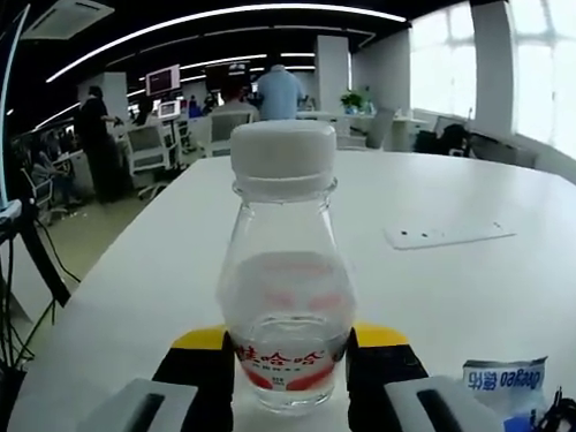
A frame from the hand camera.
Operator: Is the spot at pixel <437, 289> or the flat white cover plate located at <451, 235> the nearer one?
A: the spot at pixel <437, 289>
B: the flat white cover plate located at <451, 235>
Robot: A
Operator: Is the spot at pixel <430, 66> or the spot at pixel <430, 282> the nearer one?
A: the spot at pixel <430, 282>
B: the spot at pixel <430, 66>
Robot: A
Operator: Is the spot at pixel <229, 131> or the spot at pixel <365, 51> the nearer one?
A: the spot at pixel <229, 131>
B: the spot at pixel <365, 51>
Robot: A
Operator: Is the spot at pixel <182, 165> or the spot at pixel <130, 221> the nearer one?
A: the spot at pixel <182, 165>
B: the spot at pixel <130, 221>
Robot: B
